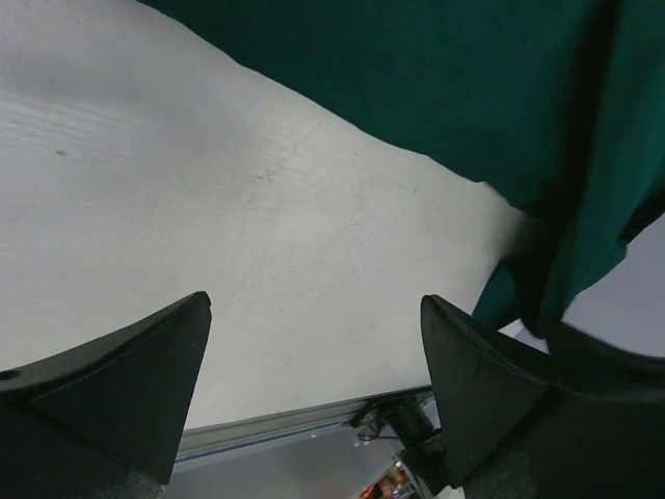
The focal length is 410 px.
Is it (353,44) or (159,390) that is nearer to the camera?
(159,390)

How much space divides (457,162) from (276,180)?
13.9 cm

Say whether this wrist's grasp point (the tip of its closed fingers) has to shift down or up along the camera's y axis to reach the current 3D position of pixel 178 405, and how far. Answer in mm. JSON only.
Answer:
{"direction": "down", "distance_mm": 27}

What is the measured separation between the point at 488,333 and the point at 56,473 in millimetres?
95

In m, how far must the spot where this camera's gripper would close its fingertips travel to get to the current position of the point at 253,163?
0.12

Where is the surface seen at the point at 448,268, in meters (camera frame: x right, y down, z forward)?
(0.132, 0.016, 0.458)

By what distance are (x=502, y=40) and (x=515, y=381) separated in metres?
0.22

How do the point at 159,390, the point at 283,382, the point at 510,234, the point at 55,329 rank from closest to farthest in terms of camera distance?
the point at 159,390 < the point at 55,329 < the point at 283,382 < the point at 510,234

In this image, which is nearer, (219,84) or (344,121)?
(219,84)

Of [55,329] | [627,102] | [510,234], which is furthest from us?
[510,234]

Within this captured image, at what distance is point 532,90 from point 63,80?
0.27 m

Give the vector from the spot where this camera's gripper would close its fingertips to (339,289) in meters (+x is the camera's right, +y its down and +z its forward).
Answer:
(0.013, 0.015, 0.228)

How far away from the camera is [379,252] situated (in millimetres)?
369

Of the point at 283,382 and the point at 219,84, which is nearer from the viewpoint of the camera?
the point at 219,84

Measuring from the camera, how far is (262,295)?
32.7 centimetres

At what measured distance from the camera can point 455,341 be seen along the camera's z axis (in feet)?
0.36

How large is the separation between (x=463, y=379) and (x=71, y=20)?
189 mm

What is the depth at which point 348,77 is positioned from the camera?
217mm

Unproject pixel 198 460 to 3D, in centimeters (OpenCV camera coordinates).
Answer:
(-15.2, 23.8, 46.8)

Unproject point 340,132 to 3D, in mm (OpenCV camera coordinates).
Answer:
(6, -77, 257)

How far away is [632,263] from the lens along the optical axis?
73.6cm

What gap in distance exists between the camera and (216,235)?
0.26 meters

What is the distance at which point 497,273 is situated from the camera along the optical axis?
0.53 meters

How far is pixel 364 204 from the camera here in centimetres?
31.4

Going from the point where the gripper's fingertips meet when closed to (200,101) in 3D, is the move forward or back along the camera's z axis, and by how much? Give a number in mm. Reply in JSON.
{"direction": "forward", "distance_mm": 51}

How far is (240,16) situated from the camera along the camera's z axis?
175mm

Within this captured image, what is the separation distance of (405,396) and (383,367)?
0.17 m
